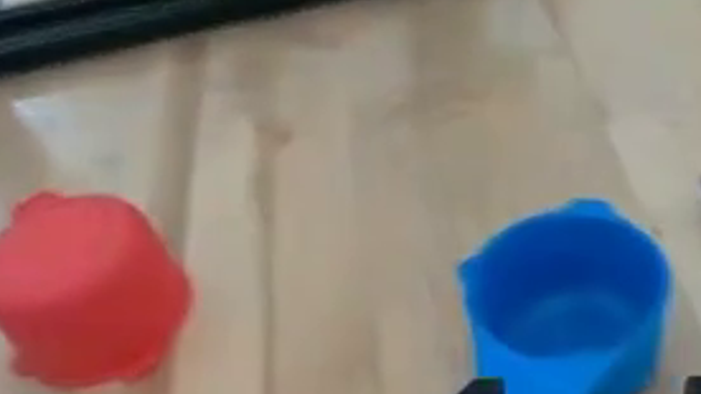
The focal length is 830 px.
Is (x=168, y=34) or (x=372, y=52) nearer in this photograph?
(x=372, y=52)

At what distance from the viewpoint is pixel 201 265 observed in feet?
1.450

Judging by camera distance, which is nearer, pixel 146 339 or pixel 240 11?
pixel 146 339

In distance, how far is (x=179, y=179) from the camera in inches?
19.83

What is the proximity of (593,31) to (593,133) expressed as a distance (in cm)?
10.3

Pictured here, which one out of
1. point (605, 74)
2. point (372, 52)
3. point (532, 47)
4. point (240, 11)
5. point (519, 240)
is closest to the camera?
point (519, 240)

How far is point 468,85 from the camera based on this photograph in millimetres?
505

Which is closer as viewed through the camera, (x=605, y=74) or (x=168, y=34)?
(x=605, y=74)

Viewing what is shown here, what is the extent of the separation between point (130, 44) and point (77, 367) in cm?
31.2

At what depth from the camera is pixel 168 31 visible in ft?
2.079

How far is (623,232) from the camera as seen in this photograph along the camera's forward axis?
0.315 meters

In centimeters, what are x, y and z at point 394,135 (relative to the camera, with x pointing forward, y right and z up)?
(48.5, 2.8, 3.5)

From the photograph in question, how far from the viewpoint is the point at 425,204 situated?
1.418ft

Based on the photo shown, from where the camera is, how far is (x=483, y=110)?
0.481m

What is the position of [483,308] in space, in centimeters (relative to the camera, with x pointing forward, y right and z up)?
(31.5, 5.2, -4.3)

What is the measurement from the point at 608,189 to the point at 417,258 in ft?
0.340

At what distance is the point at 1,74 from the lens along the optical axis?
25.66 inches

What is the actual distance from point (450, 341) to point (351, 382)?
1.83 inches

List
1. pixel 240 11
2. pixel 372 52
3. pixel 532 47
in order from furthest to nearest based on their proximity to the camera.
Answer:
pixel 240 11
pixel 372 52
pixel 532 47

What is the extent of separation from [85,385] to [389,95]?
24.0 cm

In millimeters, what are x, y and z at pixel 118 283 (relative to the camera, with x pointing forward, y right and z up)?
(378, -97, -38)

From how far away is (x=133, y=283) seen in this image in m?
0.383

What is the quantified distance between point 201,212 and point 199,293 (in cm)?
6.4
